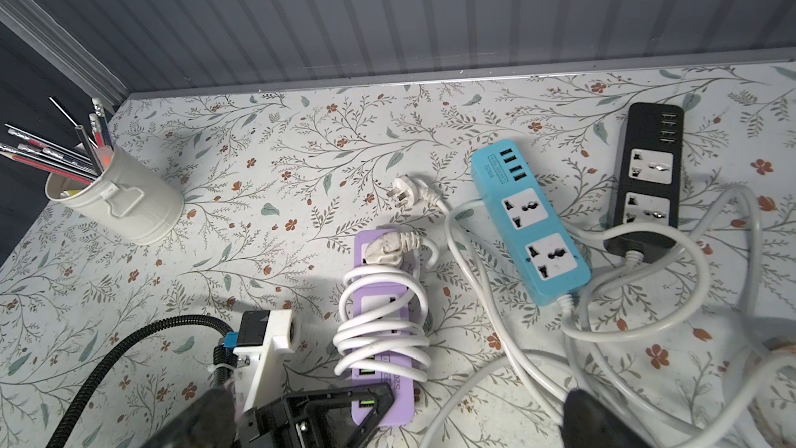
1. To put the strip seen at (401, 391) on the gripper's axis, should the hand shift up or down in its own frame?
Down
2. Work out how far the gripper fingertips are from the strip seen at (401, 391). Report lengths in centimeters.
Approximately 17.9 cm
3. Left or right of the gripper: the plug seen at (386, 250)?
Left
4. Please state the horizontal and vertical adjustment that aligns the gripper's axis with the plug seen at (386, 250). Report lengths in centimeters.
1.5 cm left, 7.3 cm down
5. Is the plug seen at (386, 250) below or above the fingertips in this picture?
Above
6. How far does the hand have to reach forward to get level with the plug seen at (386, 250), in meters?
Approximately 0.196 m
